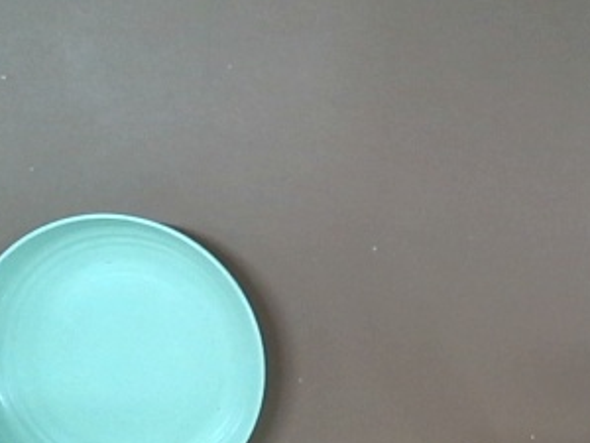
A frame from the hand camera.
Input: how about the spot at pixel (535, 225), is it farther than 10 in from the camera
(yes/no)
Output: Yes
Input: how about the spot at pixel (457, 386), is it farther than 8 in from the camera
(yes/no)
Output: Yes
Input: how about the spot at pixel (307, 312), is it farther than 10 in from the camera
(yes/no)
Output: Yes
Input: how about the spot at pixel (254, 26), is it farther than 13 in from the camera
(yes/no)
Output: Yes
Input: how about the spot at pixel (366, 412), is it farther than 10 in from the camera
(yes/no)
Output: Yes
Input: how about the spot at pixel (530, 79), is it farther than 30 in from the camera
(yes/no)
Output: No
